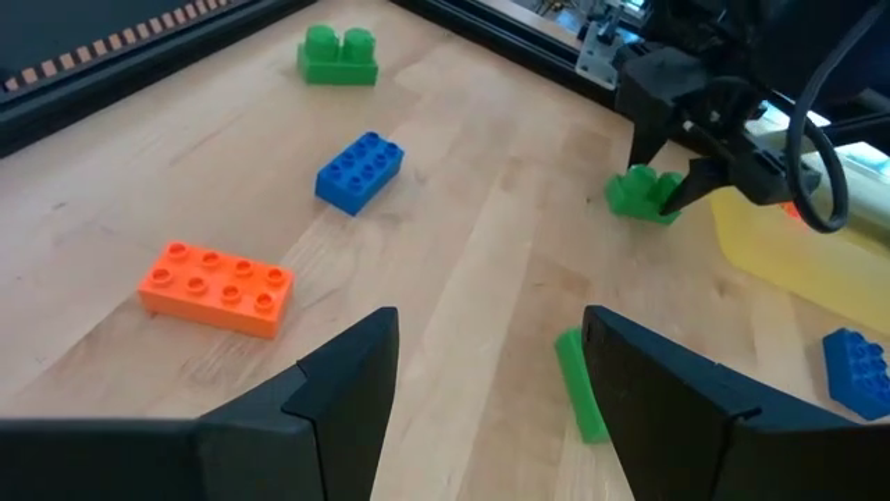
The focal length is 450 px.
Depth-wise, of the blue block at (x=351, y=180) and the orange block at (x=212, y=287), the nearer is the orange block.
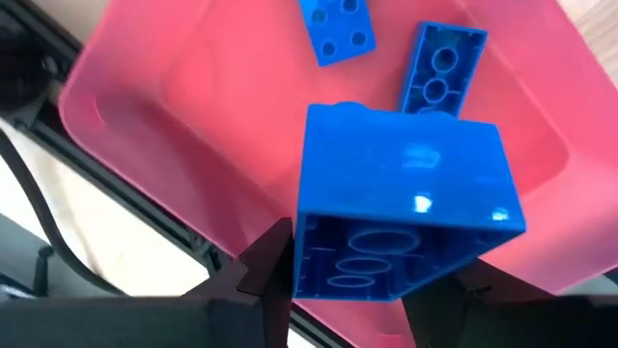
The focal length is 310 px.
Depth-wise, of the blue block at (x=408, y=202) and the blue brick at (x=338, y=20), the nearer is the blue block.
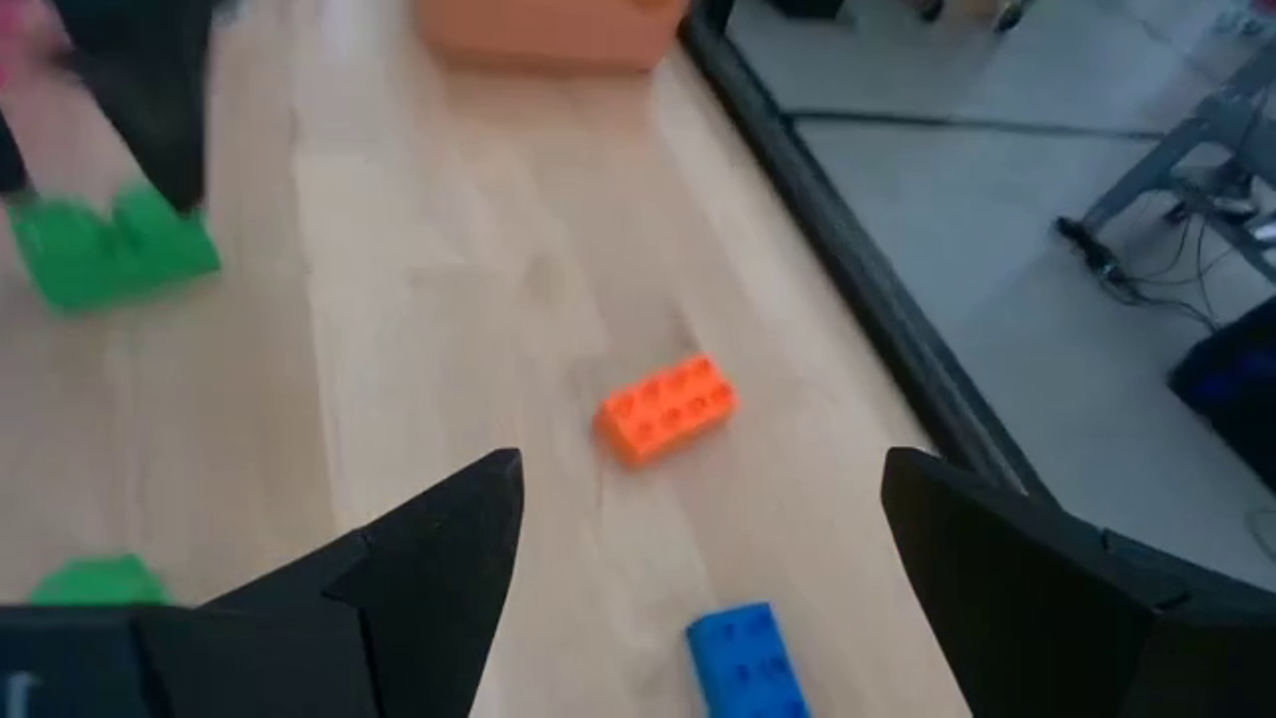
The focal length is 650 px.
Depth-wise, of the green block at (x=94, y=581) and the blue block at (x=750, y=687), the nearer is the green block.
